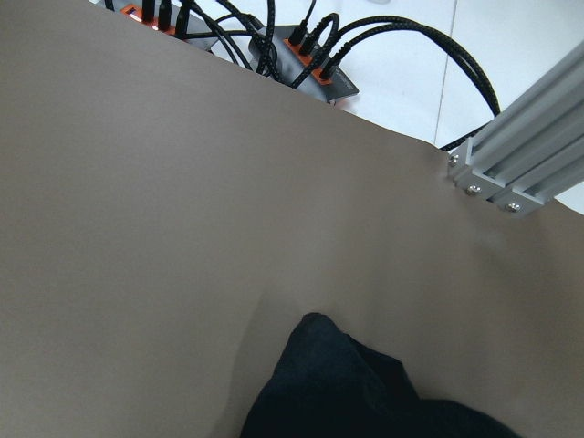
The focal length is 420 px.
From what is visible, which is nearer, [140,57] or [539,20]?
[140,57]

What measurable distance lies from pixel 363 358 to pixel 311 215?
3.74 inches

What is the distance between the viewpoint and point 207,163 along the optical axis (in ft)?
0.915

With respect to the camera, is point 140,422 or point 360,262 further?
point 360,262

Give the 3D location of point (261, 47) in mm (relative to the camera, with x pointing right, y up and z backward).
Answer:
(-27, 151, -369)

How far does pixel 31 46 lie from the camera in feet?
0.915

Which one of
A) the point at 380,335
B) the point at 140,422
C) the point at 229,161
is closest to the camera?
the point at 140,422

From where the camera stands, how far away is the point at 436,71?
1.597 ft

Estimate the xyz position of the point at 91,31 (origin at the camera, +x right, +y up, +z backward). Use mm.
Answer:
(-140, 133, -295)

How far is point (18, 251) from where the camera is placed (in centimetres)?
22.9

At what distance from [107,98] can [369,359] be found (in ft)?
0.773

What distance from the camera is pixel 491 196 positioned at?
304 mm

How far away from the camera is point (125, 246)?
24.4 centimetres

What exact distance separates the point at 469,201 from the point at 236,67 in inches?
7.89

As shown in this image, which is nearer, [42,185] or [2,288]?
[2,288]

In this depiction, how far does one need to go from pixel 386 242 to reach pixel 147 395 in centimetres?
17.3

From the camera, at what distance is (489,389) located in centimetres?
26.7

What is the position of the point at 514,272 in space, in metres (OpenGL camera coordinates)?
(0.160, -0.037, -0.306)

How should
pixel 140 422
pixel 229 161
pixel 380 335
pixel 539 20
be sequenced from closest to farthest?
pixel 140 422 → pixel 380 335 → pixel 229 161 → pixel 539 20

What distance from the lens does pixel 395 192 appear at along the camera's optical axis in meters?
0.306

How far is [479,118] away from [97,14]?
0.390 m

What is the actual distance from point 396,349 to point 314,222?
0.312ft

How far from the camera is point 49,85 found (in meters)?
0.272
